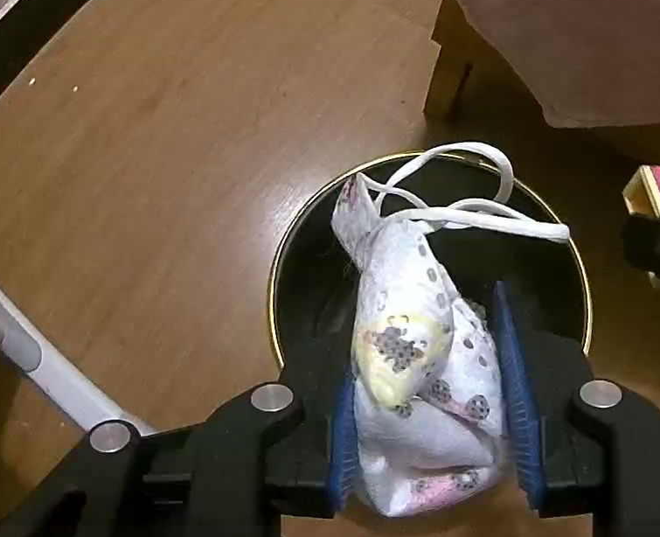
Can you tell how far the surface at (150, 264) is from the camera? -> 64.5 cm
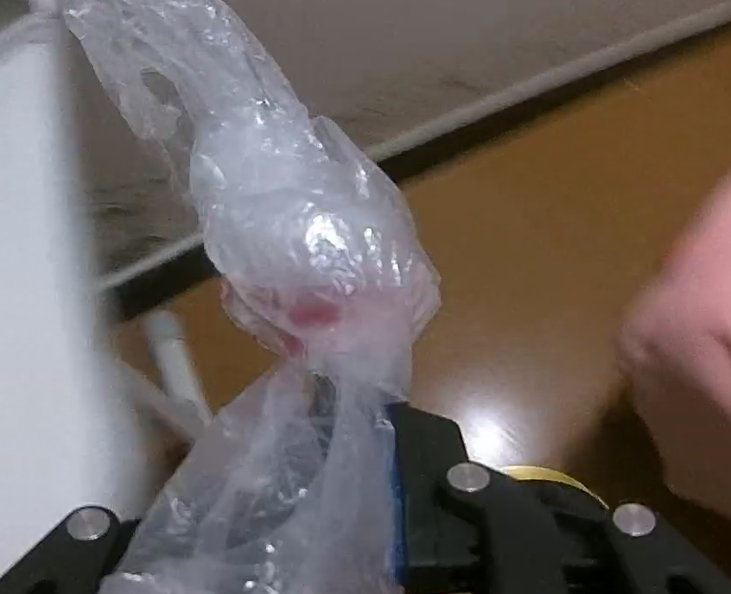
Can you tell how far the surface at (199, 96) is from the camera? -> 11.3 cm
